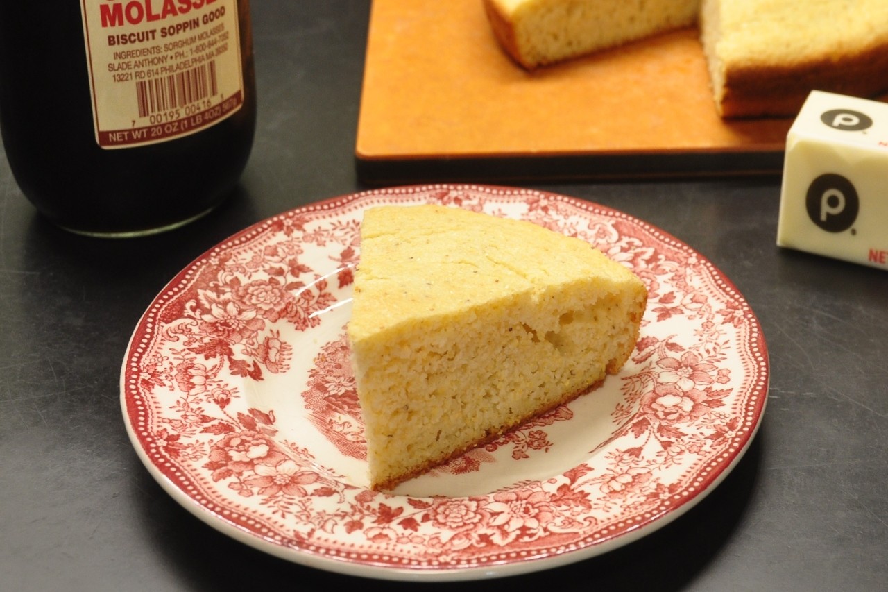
the publix logo at x=832, y=203_width:
0.7 inches.
the slice of cornbread at x=476, y=331_width:
3.2 inches.
the barcode on label at x=176, y=89 major axis length:
1.0 inches.
measured depth of the publix logo at x=832, y=203:
20.1 inches.
